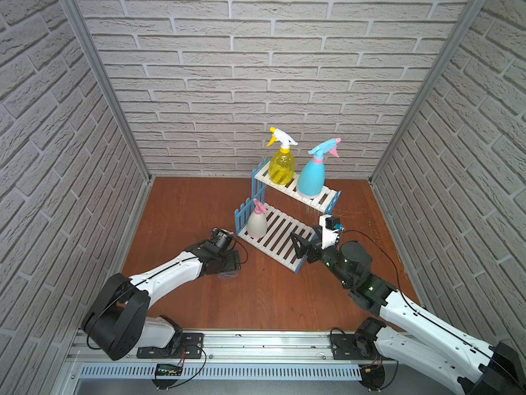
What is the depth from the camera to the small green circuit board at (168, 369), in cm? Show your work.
Opposite edges: (155, 369), (182, 369)
Actual size ≈ 8.6 cm
Size in the image = 182 - 155 = 27 px
Focal length ≈ 240 px
Distance from the camera = focal length × actual size / size in the image = 240 × 8.6 / 27 = 76.4 cm
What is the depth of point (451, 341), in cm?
45.5
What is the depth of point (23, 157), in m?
0.570
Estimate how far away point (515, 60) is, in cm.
60.1
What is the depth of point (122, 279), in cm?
45.9
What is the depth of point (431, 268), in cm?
87.8
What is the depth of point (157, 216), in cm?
108.5
